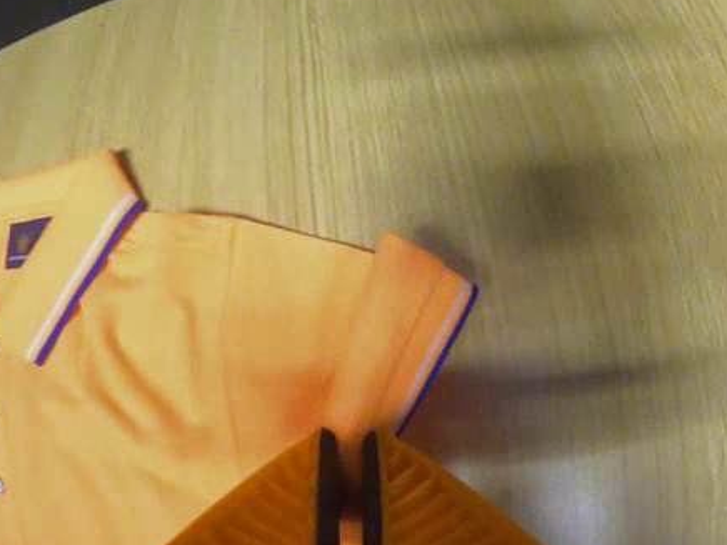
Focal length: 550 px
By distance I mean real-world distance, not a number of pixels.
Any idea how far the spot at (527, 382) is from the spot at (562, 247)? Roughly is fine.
roughly 0.06 meters
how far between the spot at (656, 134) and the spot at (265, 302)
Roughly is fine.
roughly 0.18 meters
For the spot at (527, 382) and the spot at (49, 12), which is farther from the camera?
the spot at (49, 12)
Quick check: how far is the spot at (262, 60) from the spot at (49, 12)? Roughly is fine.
roughly 0.20 meters
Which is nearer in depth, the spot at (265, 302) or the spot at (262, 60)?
the spot at (265, 302)
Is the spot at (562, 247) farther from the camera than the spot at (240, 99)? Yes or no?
no
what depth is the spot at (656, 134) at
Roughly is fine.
roughly 0.19 meters
